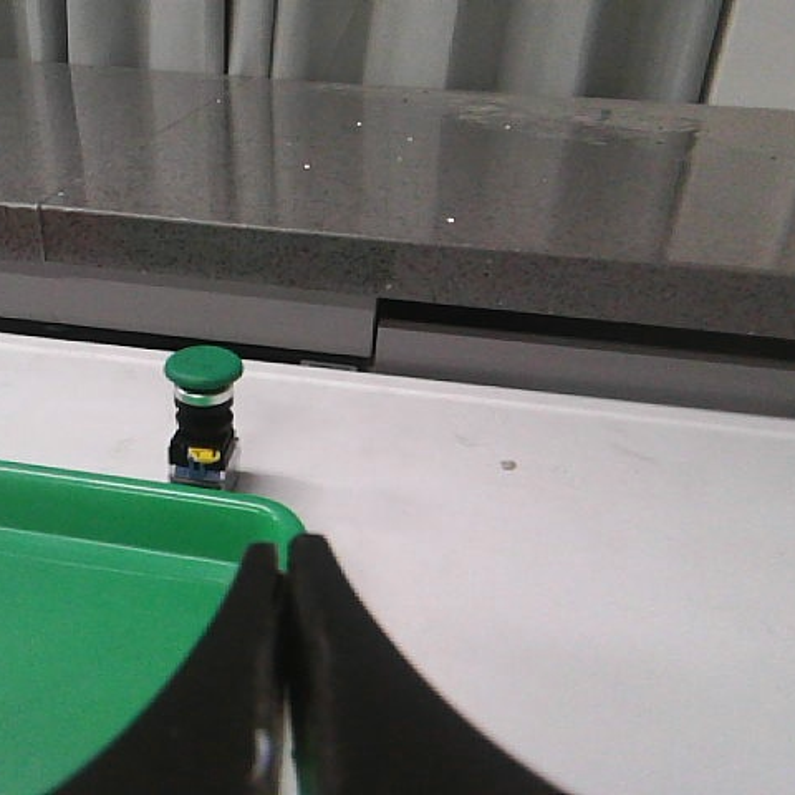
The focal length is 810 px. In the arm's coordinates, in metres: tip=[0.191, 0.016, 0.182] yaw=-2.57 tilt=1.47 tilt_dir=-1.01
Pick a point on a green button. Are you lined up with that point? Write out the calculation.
Green button: pixel (204, 368)
Spot straight below the gripper: below the image
Gap right in the image ≈ -0.037 m
Gap up in the image ≈ 0.263 m
Image right, in the arm's axes = (cos(yaw), sin(yaw)) = (cos(-2.57), sin(-2.57)) = (-0.841, -0.541)
Image up, in the arm's axes = (-sin(yaw), cos(yaw)) = (0.541, -0.841)
Move = gap right × image right + gap up × image up = -0.037 × (-0.841, -0.541) + 0.263 × (0.541, -0.841) = (0.173, -0.201) m
New position = tip + move = (0.191, 0.016) + (0.173, -0.201) = (0.364, -0.185) m
Length of the move = √(0.173² + (-0.201)²) = 0.265 m
Lined up (within 0.02 m)? 0.265 ≥ 0.02, so no
